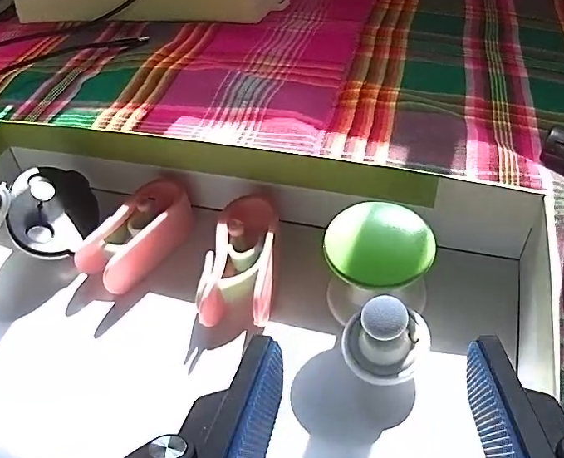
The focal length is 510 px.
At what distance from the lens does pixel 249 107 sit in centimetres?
25.9

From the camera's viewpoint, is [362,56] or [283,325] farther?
[362,56]

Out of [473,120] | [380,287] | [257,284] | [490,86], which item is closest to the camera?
[380,287]

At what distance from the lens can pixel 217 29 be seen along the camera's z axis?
33.6 cm

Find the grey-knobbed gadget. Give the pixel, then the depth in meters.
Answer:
(384,332), 0.133 meters

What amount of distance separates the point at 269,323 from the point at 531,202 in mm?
98

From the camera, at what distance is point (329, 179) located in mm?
179

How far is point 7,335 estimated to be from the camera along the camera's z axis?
0.582 feet

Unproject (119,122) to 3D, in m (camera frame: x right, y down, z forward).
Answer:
(-0.090, -0.057, 0.265)

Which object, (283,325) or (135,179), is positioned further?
(135,179)

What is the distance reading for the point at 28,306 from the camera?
7.32 inches

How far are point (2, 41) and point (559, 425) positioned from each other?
476mm

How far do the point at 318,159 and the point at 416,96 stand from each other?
0.372 feet

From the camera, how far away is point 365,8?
13.74 inches

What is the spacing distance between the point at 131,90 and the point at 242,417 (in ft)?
0.80

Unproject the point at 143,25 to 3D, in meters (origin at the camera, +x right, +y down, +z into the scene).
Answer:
(-0.110, -0.153, 0.360)

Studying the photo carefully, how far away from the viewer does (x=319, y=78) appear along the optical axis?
282 millimetres

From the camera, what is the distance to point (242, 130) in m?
0.25
